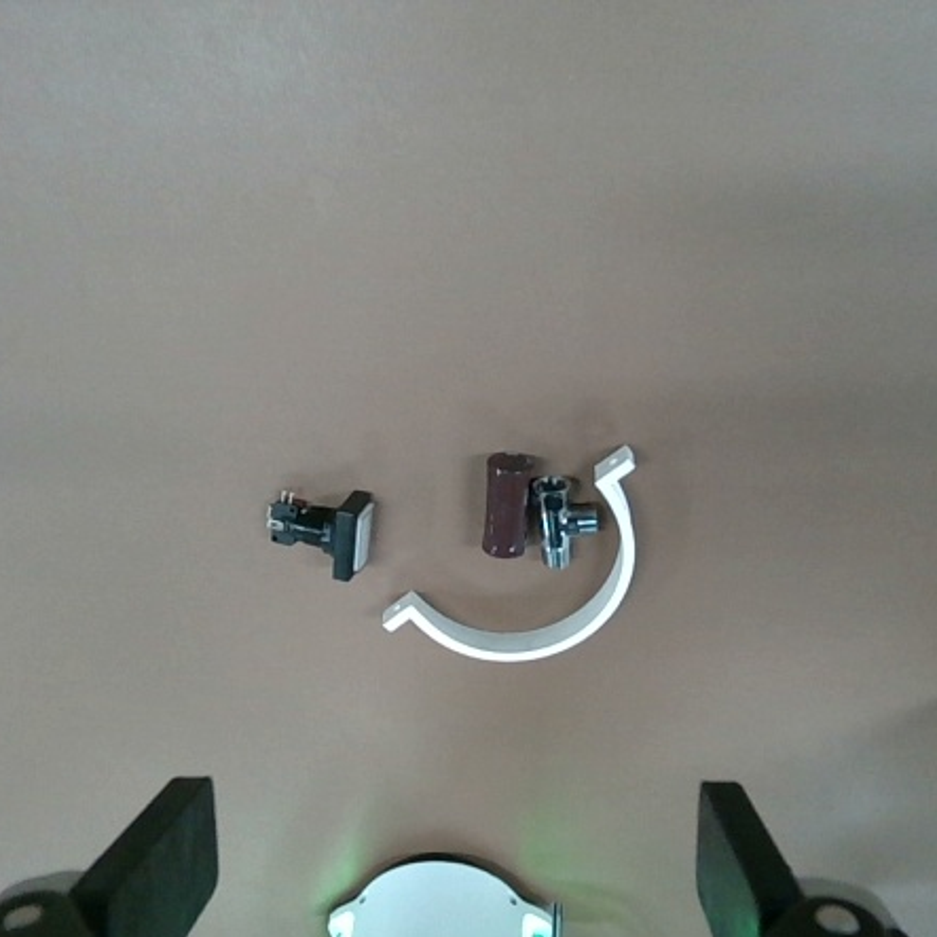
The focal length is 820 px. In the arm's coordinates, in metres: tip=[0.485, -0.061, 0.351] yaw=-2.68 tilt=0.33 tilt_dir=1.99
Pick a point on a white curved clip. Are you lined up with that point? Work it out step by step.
White curved clip: pixel (498, 646)
Where the gripper would land: (496, 376)
Error right in the picture ≈ -0.003 m
Error up in the picture ≈ -0.186 m
Picture right, in the arm's axes = (cos(yaw), sin(yaw)) = (cos(-2.68), sin(-2.68)) = (-0.895, -0.445)
Picture up, in the arm's axes = (-sin(yaw), cos(yaw)) = (0.445, -0.895)
Move = error right * picture right + error up * picture up = -0.003 * (-0.895, -0.445) + (-0.186) * (0.445, -0.895) = (-0.080, 0.168) m
New position = tip + move = (0.485, -0.061) + (-0.080, 0.168) = (0.405, 0.107) m
Distance to move = sqrt((-0.080)^2 + 0.168^2) = 0.186 m
Lined up (within 0.02 m)? 0.186 >= 0.02, so no
